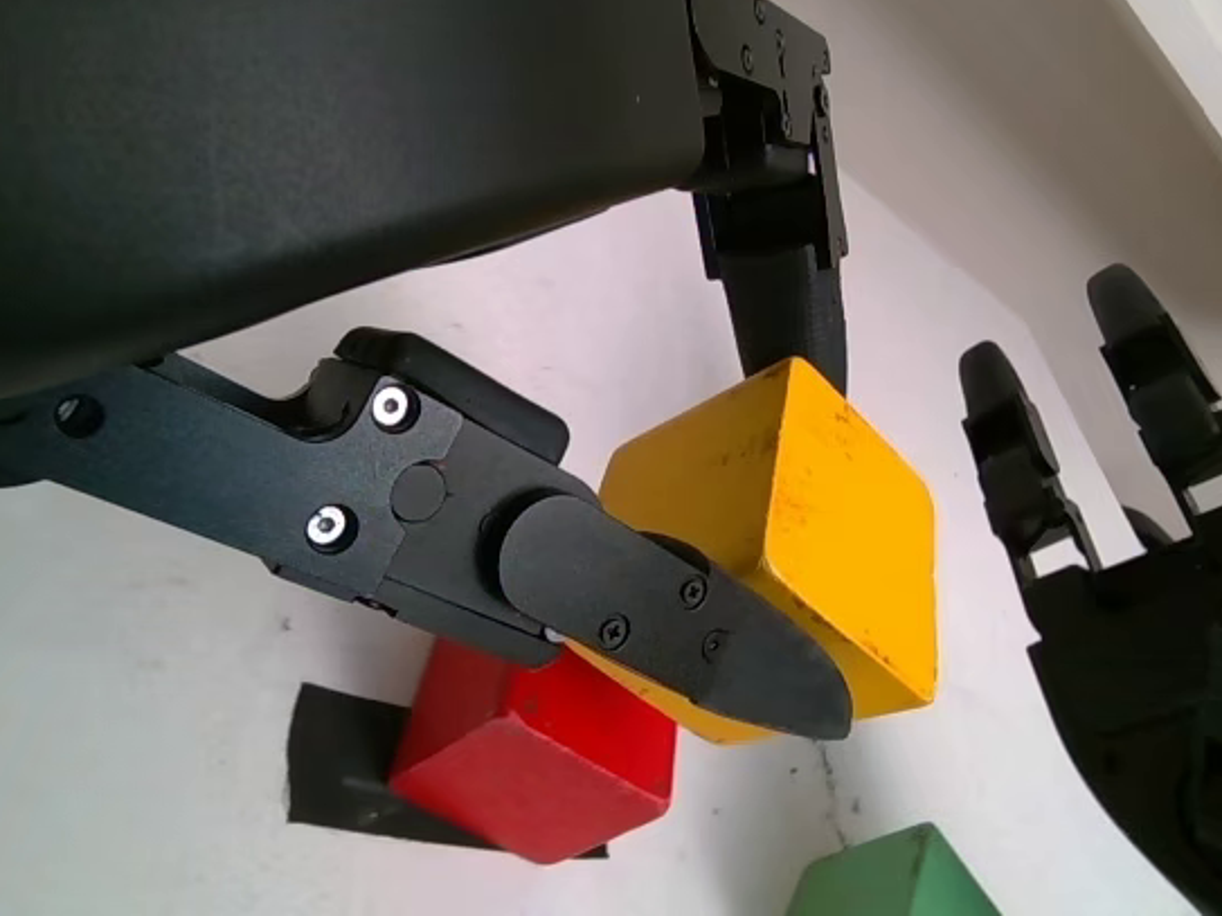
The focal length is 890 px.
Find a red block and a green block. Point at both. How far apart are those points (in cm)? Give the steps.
Red block: pixel (545, 759), depth ≈ 16.8 cm
Green block: pixel (905, 872), depth ≈ 22.2 cm
Difference in the image plane ≈ 10.1 cm
Depth difference = 22.2 - 16.8 = 5.4 cm
Total distance = √(difference in the image plane² + depth difference²) = √(10.1² + 5.4²) = 11.5 cm
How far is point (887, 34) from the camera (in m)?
0.462
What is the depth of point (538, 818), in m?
0.183
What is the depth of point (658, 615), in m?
0.097
